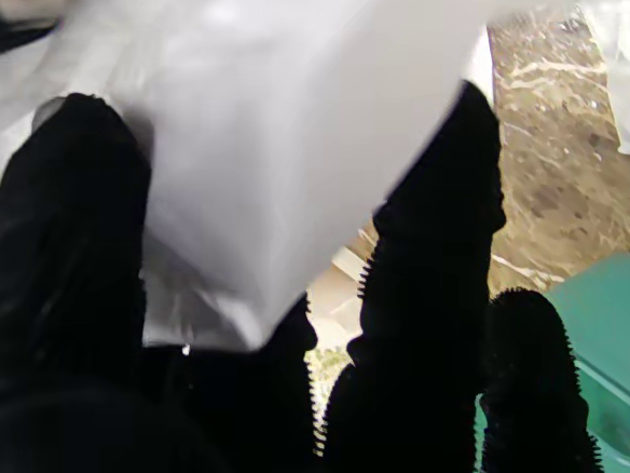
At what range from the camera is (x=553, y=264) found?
471 millimetres

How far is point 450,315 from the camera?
0.12 metres

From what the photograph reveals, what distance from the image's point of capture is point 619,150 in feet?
1.15

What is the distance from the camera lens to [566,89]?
355 millimetres

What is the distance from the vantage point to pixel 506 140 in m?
0.43

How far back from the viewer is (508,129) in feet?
1.37
